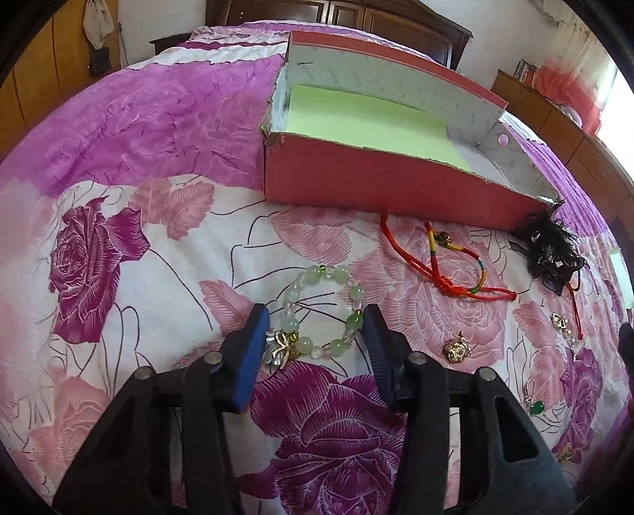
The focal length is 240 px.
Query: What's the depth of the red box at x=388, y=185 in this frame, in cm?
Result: Depth: 12.7 centimetres.
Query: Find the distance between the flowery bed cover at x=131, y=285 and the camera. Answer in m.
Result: Approximately 0.086 metres.
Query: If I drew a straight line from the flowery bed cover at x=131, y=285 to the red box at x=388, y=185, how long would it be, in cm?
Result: ~14.0 centimetres
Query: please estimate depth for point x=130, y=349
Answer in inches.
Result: The depth is 2.8 inches.
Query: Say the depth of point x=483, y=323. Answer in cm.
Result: Point x=483, y=323 sits about 11.2 centimetres away.
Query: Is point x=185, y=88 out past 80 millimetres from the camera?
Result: Yes.
